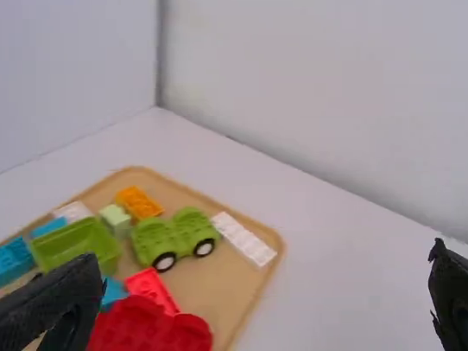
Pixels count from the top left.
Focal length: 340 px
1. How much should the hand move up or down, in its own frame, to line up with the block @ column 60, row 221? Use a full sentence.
The gripper's vertical error to the block @ column 60, row 221, expressed in its own frame, is 16.5 cm down.
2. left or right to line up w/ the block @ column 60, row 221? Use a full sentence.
The side of the gripper that the block @ column 60, row 221 is on is the left.
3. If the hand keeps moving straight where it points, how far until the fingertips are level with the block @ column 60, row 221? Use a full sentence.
The forward distance from the fingertips along the approach axis to the block @ column 60, row 221 is 22.6 cm.
